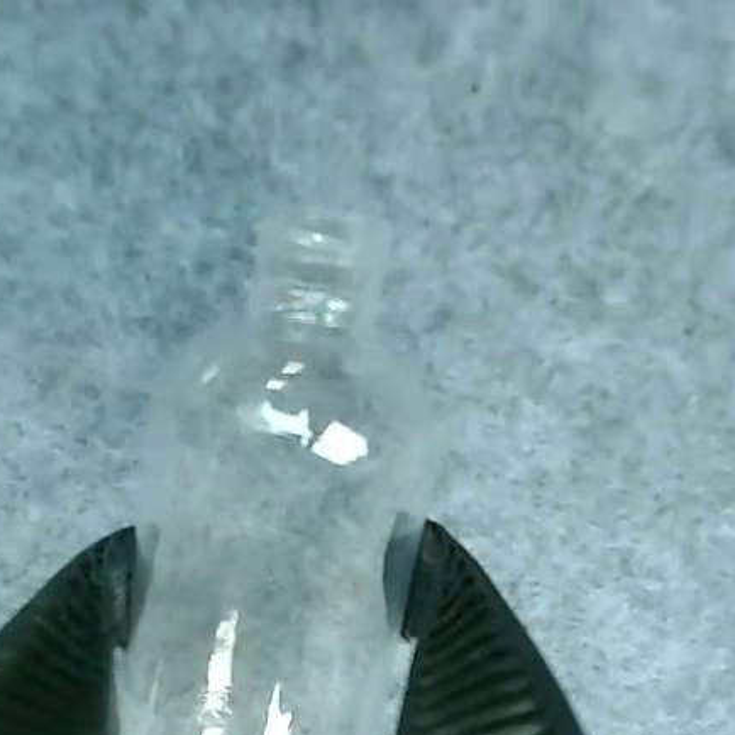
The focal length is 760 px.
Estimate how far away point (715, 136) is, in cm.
10.6
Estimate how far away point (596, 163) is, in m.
0.108
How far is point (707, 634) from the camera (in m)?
0.141
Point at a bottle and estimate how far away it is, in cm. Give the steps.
Location: (258, 681)
Endpoints: (153, 503), (391, 532)
Size in pixels = √((391 - 153)² + (532 - 503)²) = 240 px
Actual size ≈ 4.1 cm
Depth = focal length × actual size / size in pixels = 760 × 4.1 / 240 = 13.0 cm
